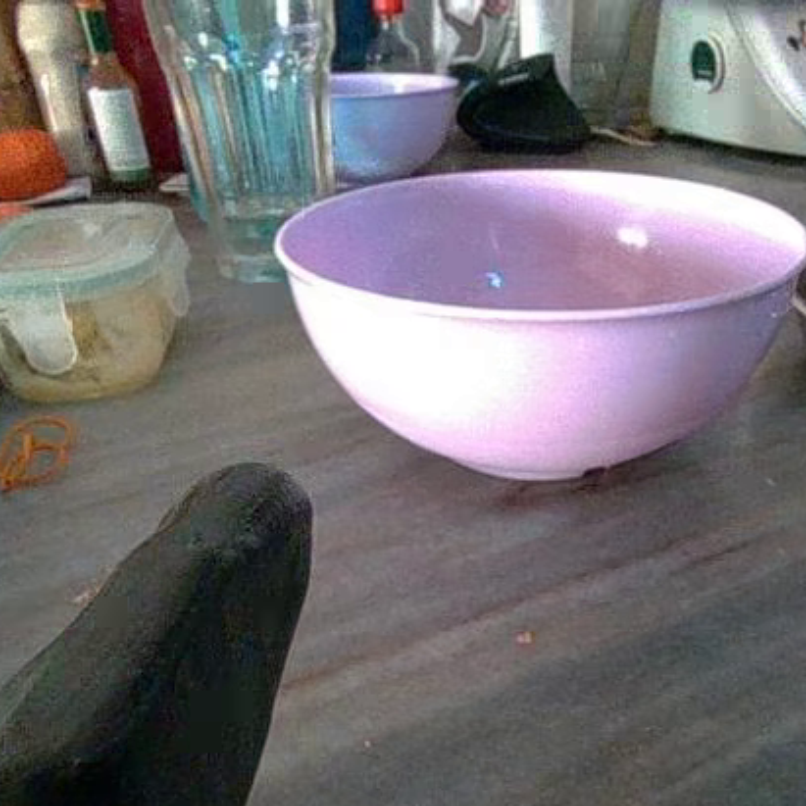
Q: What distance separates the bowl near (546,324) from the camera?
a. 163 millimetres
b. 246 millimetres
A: a
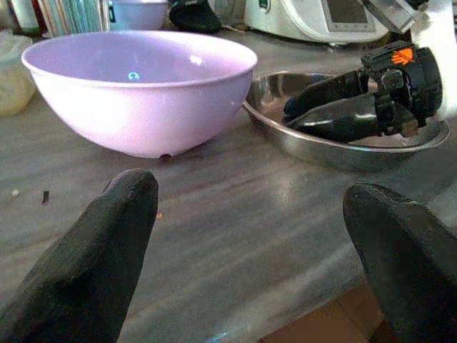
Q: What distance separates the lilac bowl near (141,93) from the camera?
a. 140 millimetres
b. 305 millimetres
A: a
